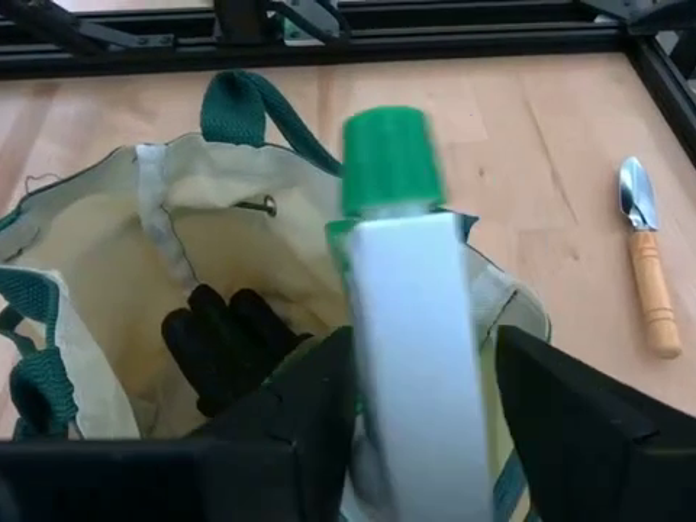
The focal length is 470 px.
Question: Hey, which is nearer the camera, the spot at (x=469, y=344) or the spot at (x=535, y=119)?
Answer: spot at (x=469, y=344)

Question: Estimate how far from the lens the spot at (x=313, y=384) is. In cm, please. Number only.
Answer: 7.4

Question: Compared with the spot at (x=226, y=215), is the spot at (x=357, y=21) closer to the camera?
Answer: no

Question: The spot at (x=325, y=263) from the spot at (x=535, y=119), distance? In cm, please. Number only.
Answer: 28.3

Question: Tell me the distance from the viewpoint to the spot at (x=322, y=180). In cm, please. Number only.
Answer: 18.6

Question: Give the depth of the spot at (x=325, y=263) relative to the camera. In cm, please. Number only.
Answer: 20.8

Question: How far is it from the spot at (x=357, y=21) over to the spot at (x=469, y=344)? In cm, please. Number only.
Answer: 44.5

